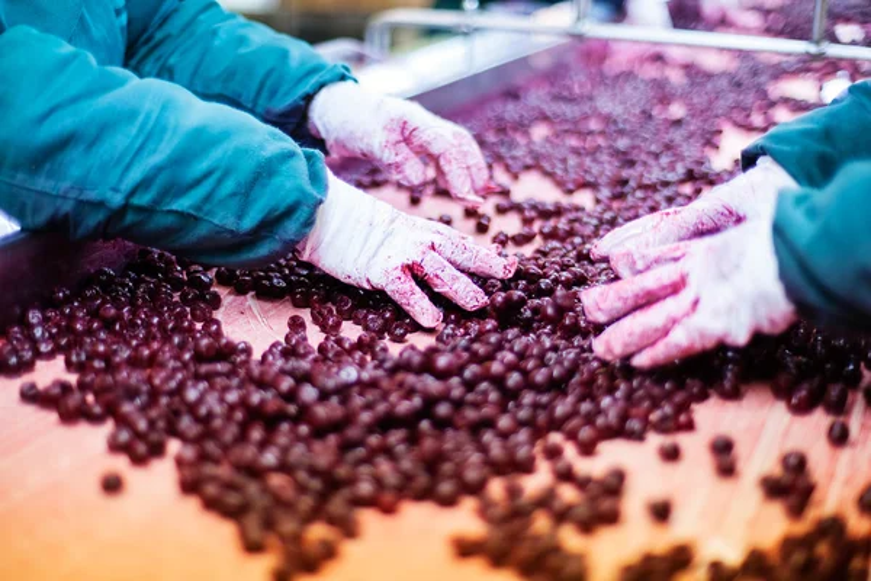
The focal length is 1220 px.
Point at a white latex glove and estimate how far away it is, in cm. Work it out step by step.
Pixel: (694, 299)
Opposite edges: (593, 343), (777, 270)
Size in the image = √((777 − 593)² + (343 − 270)²) = 198 px
Real size ≈ 17.0 cm
Distance = focal length × real size ÷ size in the image = 1220 × 17.0 ÷ 198 = 104.7 cm
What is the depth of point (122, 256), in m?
1.289
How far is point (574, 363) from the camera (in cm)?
111.0
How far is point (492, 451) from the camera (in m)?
1.005
